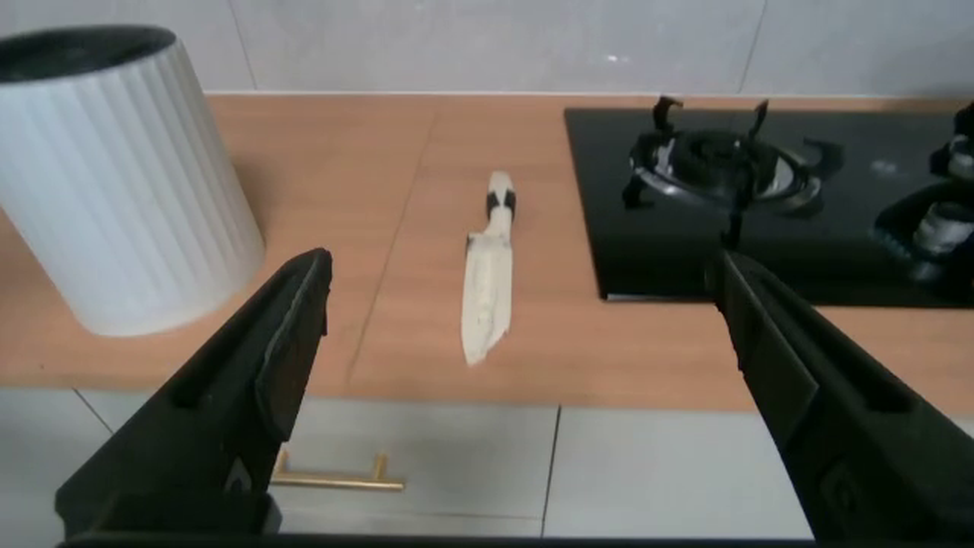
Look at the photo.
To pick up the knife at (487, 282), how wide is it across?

4.1 cm

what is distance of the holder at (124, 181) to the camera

34.4 cm

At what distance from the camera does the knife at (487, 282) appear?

42.0 cm

